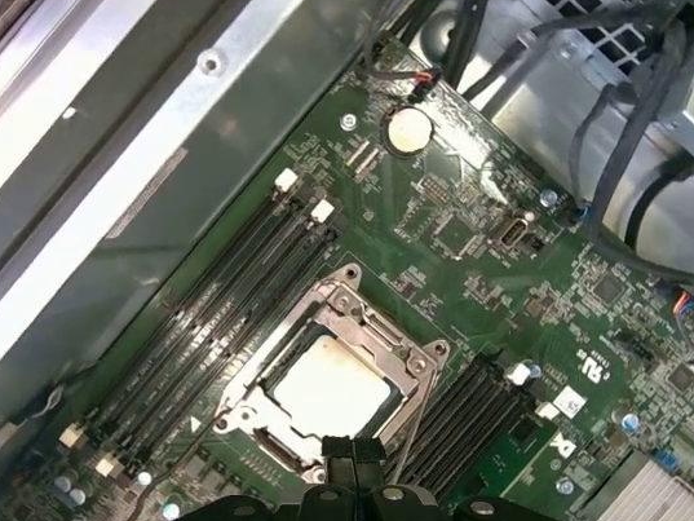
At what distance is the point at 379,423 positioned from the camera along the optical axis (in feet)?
0.797

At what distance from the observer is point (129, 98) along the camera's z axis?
0.283 feet

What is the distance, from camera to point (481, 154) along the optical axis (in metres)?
0.246

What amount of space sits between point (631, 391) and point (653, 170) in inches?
4.40

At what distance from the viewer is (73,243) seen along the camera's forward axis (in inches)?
3.47

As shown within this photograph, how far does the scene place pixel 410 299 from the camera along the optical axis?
0.247 meters

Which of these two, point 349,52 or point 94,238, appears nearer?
point 94,238

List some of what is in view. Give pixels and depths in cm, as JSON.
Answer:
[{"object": "cpu", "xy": [332, 383], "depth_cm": 23.7}]

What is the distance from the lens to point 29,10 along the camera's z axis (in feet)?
0.814

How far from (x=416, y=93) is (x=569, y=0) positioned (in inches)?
3.22

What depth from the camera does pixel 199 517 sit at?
3.92 inches

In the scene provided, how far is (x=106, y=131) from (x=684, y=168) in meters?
0.270

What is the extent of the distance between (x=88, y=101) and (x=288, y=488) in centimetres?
21.2

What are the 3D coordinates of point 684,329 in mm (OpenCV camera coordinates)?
(157, 32, 243)

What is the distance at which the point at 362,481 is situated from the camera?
127 mm

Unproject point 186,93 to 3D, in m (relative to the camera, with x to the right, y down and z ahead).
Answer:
(-0.028, -0.029, 0.088)

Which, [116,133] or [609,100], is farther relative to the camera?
[609,100]

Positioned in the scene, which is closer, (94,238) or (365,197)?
(94,238)
